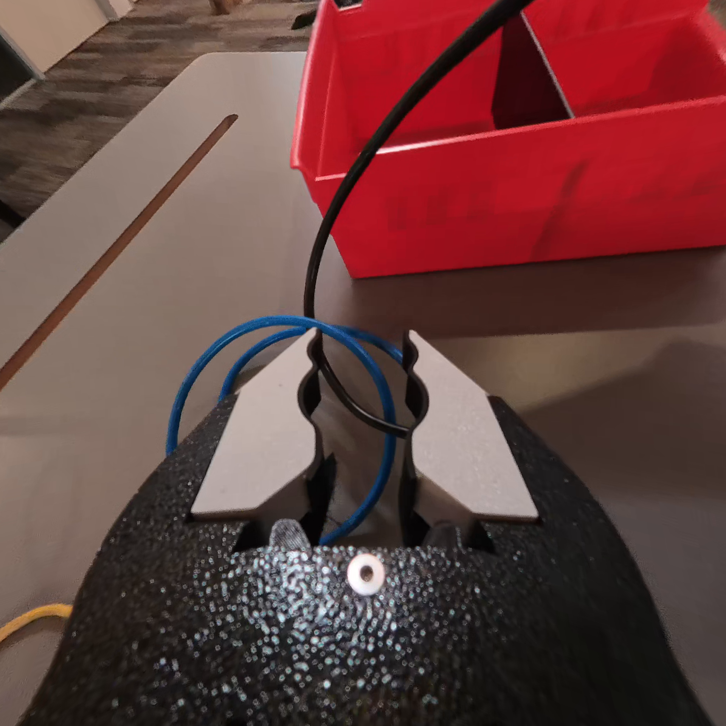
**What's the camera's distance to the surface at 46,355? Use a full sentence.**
Seen from the camera, the surface at 46,355 lies at a depth of 26.9 centimeters.

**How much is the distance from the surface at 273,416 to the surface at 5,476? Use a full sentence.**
Between the surface at 273,416 and the surface at 5,476, the distance is 28.7 centimeters.

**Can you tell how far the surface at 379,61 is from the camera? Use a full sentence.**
Looking through the camera, the surface at 379,61 is about 27.0 centimeters away.

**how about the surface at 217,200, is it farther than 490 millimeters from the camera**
nope

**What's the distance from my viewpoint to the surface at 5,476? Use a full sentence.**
The range from the camera to the surface at 5,476 is 22.5 centimeters.

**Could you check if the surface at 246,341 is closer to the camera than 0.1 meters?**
nope

